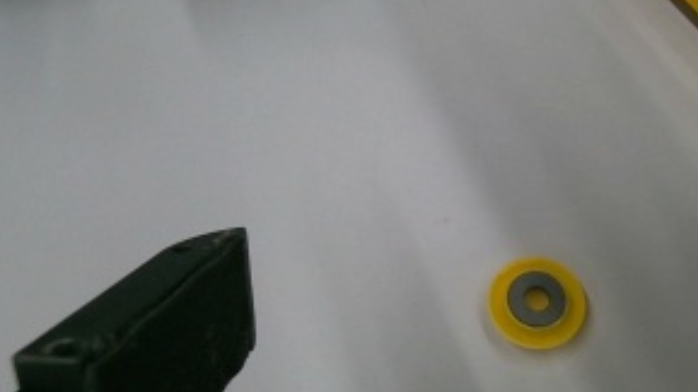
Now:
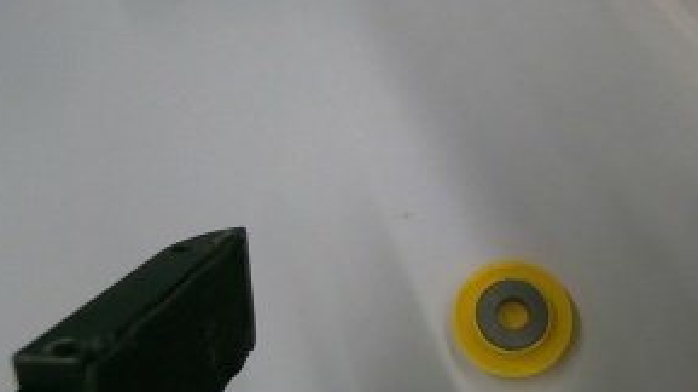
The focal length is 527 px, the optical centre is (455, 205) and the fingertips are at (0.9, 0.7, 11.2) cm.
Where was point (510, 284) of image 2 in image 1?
[535, 275]
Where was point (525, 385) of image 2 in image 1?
[546, 356]
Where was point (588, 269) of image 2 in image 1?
[599, 268]
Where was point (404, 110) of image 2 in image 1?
[437, 132]
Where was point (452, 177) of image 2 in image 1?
[481, 189]
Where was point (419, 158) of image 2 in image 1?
[451, 172]
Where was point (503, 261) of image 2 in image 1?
[528, 257]
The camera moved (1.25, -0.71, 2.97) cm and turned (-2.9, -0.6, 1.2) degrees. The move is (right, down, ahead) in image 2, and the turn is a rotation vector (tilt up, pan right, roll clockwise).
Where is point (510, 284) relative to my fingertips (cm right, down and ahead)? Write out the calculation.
Same point in image 1: (535, 275)
Lens distortion: small
Corrected for the turn = (535, 275) rotated by (2.9, 0.6, -1.2) degrees = (541, 246)
Shift in y = 246 - 284 = -38 px
Pixels from centre = 246 - 205 = 41 px
Depth = (focal length × move down - pixels from centre × move ahead) / shift = (527 × (-0.71) - 41 × 2.97) / (-38) = (-374.17 - 121.77) / (-38) = -495.94 / (-38) = 13.1 cm
Right of the camera = (x - centre x) × depth / focal length = (510 - 455) × 13.1 / 527 = 1.4 cm
Down from the camera = (y - centre y) × depth / focal length = (284 - 205) × 13.1 / 527 = 2.0 cm
Offset = (right, down, depth) - fingertips = (1.4, 2.0, 13.1) - (0.9, 0.7, 11.2) = (0.5, 1.3, 1.9) cm
Between the fingers? no
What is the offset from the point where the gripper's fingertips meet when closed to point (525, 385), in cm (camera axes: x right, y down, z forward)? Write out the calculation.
Same point in image 1: (546, 356)
Lens distortion: small
Corrected for the turn = (546, 356) rotated by (2.9, 0.6, -1.2) degrees = (553, 326)
Shift in y = 326 - 385 = -59 px
Pixels from centre = 326 - 205 = 121 px
Depth = (focal length × move down - pixels from centre × move ahead) / shift = (527 × (-0.71) - 121 × 2.97) / (-59) = (-374.17 - 359.37) / (-59) = -733.54 / (-59) = 12.4 cm
Right of the camera = (x - centre x) × depth / focal length = (525 - 455) × 12.4 / 527 = 1.6 cm
Down from the camera = (y - centre y) × depth / focal length = (385 - 205) × 12.4 / 527 = 4.2 cm
Offset = (right, down, depth) - fingertips = (1.6, 4.2, 12.4) - (0.9, 0.7, 11.2) = (0.7, 3.5, 1.2) cm
Between the fingers? no
